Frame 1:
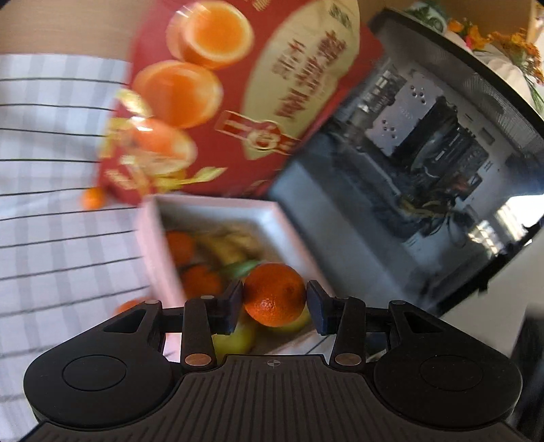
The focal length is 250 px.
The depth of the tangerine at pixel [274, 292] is 13.9 centimetres.
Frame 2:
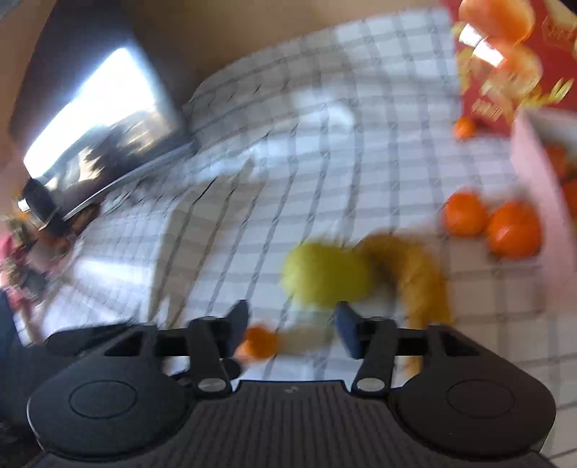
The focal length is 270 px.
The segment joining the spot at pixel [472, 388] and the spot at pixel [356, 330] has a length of 5.3 centimetres.
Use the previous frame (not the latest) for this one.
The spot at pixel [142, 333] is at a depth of 6.7 centimetres.
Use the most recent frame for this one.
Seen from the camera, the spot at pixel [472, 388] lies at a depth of 4.7 centimetres.
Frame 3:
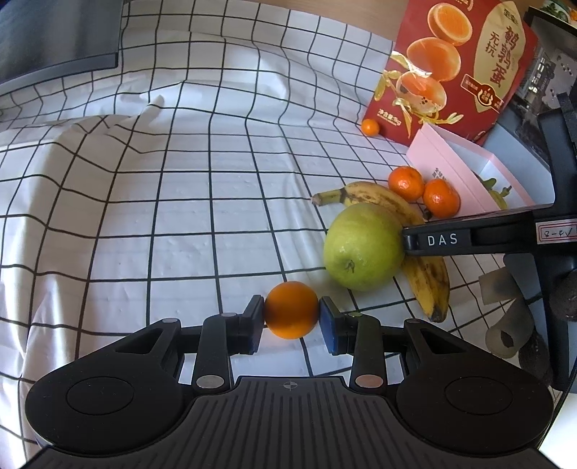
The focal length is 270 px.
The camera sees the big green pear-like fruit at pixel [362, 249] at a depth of 15.9 centimetres.
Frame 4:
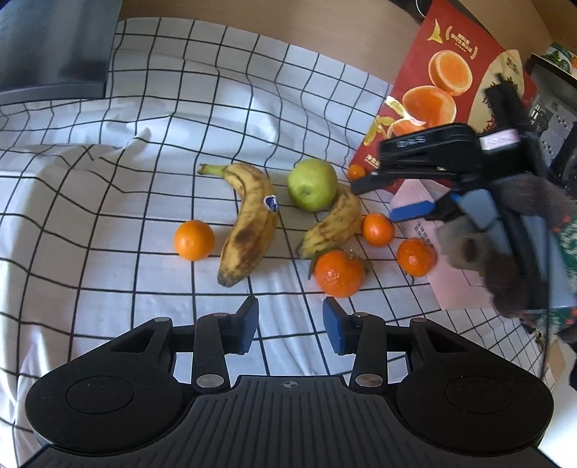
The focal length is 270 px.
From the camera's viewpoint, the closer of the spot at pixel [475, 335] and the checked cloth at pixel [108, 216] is the checked cloth at pixel [108, 216].
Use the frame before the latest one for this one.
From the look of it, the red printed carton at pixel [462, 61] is 28.1 centimetres from the camera.
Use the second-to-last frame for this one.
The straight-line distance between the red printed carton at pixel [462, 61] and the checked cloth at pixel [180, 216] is 44.1 centimetres.
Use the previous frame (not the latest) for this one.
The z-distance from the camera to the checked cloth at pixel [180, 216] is 20.1 centimetres.
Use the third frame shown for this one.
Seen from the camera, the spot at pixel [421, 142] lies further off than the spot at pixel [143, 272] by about 18.3 centimetres.
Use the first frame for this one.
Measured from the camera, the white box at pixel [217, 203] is 30.4 centimetres away.
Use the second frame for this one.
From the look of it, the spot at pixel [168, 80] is 39.4 centimetres from the camera.
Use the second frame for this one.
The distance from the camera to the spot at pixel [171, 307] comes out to 30.1 centimetres.
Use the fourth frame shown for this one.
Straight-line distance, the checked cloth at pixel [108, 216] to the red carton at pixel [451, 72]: 46.7 centimetres.
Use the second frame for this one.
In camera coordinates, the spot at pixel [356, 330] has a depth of 9.7 centimetres.
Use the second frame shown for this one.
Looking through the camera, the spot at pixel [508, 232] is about 15.4 centimetres away.
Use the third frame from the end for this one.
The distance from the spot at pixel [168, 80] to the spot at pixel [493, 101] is 51.8 centimetres.
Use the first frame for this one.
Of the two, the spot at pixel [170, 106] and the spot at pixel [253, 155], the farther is the spot at pixel [253, 155].
